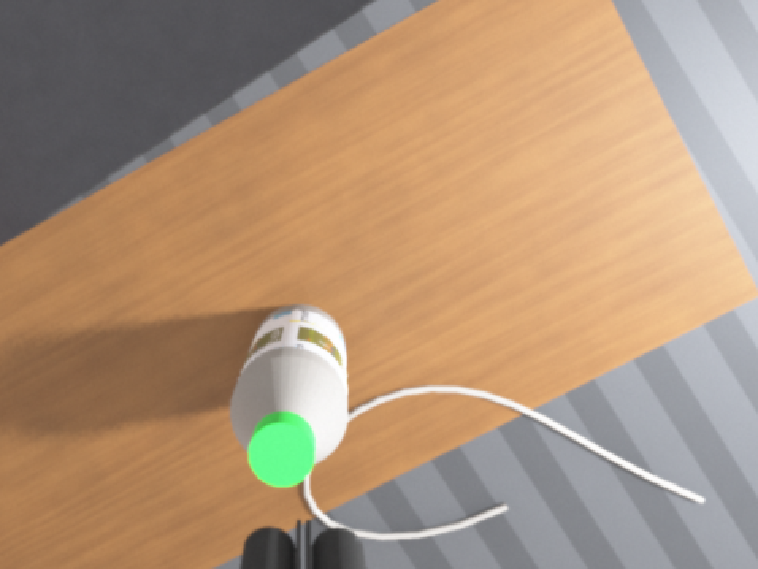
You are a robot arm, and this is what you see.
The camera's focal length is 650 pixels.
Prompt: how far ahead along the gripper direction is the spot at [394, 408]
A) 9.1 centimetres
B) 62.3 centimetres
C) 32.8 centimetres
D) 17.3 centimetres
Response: C

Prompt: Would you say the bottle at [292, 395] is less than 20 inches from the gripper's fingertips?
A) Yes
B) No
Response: A

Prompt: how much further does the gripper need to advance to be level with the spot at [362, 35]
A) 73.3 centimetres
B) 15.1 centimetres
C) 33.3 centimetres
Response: C

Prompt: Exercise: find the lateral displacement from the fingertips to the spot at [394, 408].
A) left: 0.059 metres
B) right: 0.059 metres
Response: B

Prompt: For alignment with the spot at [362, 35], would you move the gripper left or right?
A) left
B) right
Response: B

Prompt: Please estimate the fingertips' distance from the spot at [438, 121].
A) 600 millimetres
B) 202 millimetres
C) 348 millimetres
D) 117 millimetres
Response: C

